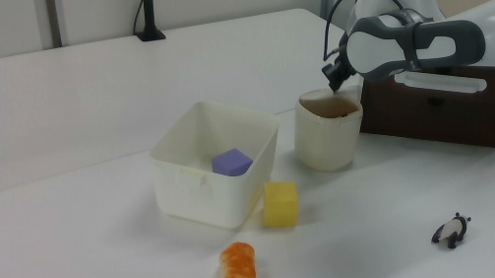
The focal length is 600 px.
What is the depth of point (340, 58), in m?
1.141
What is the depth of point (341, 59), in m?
1.140
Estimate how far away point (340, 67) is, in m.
1.150
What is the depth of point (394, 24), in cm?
92.7
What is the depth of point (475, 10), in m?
0.805
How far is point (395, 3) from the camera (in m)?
0.979
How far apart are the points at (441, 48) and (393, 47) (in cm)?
8.6
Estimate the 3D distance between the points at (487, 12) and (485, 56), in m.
0.057
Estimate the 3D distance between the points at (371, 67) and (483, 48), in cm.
19.2
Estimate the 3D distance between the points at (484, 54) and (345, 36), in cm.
36.5
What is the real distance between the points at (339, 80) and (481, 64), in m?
0.439
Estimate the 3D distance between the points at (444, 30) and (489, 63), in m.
0.076
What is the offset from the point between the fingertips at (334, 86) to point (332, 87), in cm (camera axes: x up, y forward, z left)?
-0.4, -1.8, 0.5
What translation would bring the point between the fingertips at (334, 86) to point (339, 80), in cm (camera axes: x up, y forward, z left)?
0.6, -4.8, -0.8
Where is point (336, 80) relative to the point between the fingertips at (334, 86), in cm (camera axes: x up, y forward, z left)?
0.4, -6.8, -0.2
